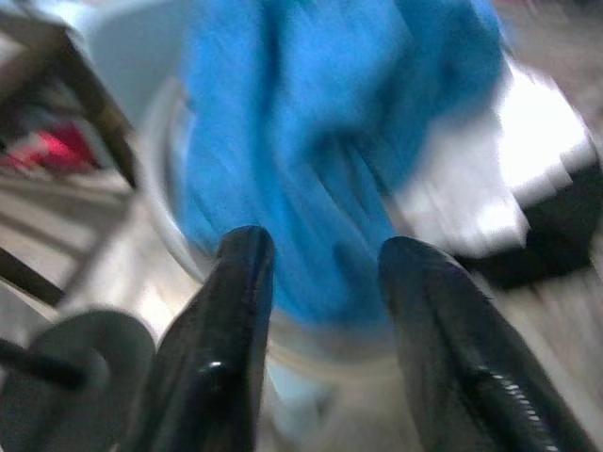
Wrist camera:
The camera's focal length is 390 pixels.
quick q: the point at (467, 161) farther from cam than the point at (131, 214)? (yes/no) Answer: no
quick q: the point at (57, 171) farther from cam than the point at (463, 257)? (yes/no) Answer: yes
quick q: the point at (542, 259) farther from cam than the point at (24, 233)? (yes/no) Answer: no
